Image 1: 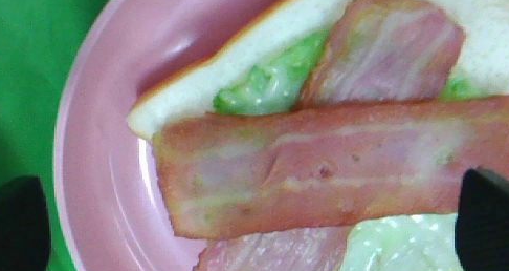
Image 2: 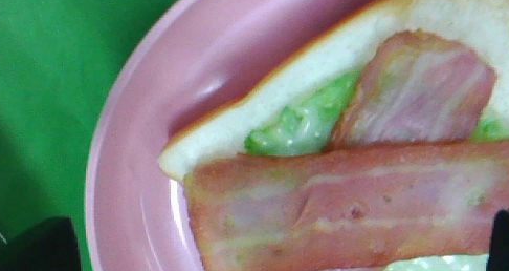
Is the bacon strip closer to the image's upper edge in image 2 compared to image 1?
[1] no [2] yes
[1]
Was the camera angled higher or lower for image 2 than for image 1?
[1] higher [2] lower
[1]
